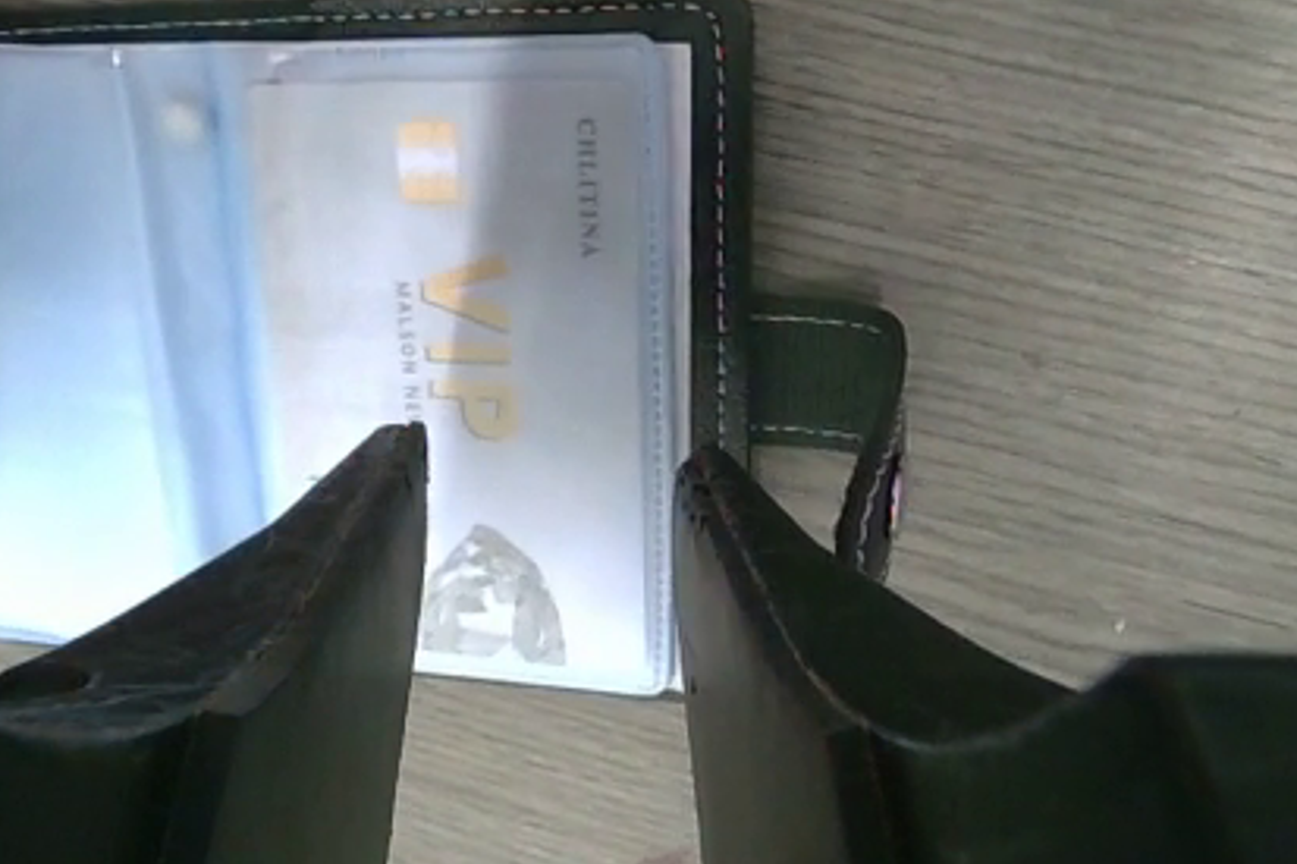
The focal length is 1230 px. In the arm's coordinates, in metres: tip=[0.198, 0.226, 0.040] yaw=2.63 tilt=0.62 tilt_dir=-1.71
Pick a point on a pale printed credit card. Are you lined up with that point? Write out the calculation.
Pale printed credit card: at (460, 246)
Spot straight below the gripper: (585, 408)
Error right in the picture ≈ -0.017 m
Error up in the picture ≈ 0.022 m
Picture right, in the arm's axes = (cos(yaw), sin(yaw)) = (cos(2.63), sin(2.63)) = (-0.872, 0.490)
Picture up, in the arm's axes = (-sin(yaw), cos(yaw)) = (-0.490, -0.872)
Move = error right * picture right + error up * picture up = -0.017 * (-0.872, 0.490) + 0.022 * (-0.490, -0.872) = (0.004, -0.028) m
Goal = tip + move = (0.198, 0.226) + (0.004, -0.028) = (0.202, 0.198) m
Length of the move = sqrt(0.004^2 + (-0.028)^2) = 0.028 m
Lined up (within 0.02 m)? 0.028 >= 0.02, so no
